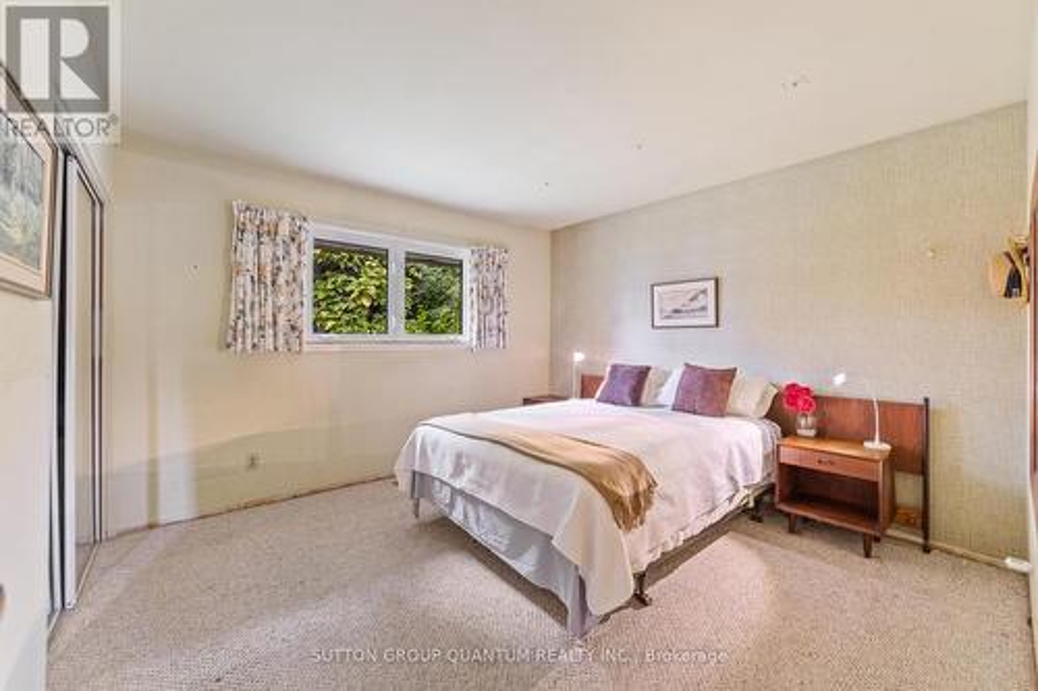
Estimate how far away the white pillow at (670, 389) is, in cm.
354.9
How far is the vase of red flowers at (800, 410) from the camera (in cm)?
291.8
